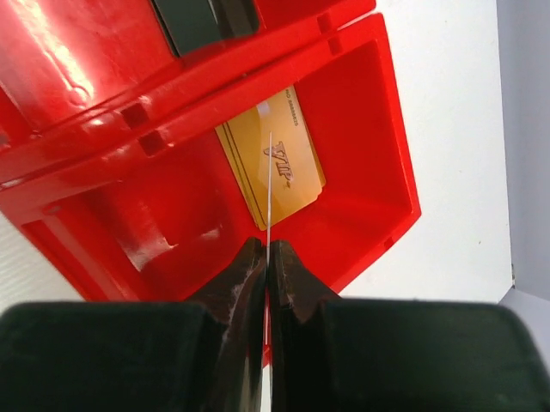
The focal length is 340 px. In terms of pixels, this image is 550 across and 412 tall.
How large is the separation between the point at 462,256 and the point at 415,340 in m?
0.447

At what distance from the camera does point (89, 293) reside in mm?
146

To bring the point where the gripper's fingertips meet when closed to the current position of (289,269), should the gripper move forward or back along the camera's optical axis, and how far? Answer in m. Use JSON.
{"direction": "back", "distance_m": 0.047}

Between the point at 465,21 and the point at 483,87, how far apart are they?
0.259 feet

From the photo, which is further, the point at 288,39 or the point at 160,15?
the point at 160,15

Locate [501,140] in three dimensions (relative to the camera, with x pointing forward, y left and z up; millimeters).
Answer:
(412, -282, 78)

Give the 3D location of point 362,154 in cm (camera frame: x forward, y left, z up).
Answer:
(21.0, -5.6, 3.0)

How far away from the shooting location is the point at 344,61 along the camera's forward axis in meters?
0.177

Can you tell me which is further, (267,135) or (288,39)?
(267,135)

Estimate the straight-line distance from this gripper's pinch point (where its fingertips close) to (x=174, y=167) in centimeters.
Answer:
8.1

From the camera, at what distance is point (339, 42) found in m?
0.146

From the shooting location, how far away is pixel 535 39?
14.14 inches

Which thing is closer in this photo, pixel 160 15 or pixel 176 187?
pixel 160 15

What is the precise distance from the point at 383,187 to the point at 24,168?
0.597 ft

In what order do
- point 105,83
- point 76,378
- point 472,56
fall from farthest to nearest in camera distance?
point 472,56 > point 105,83 > point 76,378

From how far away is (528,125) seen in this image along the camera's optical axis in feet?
1.333

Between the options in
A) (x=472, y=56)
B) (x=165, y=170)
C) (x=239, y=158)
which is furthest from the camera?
(x=472, y=56)

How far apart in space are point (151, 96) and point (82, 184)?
39 millimetres

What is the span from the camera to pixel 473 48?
0.339 metres

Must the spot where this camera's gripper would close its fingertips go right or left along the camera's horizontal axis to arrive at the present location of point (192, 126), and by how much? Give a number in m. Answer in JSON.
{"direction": "left", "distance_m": 0.026}

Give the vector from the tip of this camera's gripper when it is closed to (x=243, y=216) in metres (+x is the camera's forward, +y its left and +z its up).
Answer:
(0.077, 0.017, 0.010)

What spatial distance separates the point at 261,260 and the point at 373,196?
0.130 m

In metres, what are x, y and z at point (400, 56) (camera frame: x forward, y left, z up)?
(0.285, -0.108, 0.125)

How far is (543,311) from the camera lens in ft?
1.623

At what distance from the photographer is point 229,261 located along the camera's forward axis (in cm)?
22.7

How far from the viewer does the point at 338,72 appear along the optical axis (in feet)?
0.607

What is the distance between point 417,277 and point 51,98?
36.2 centimetres
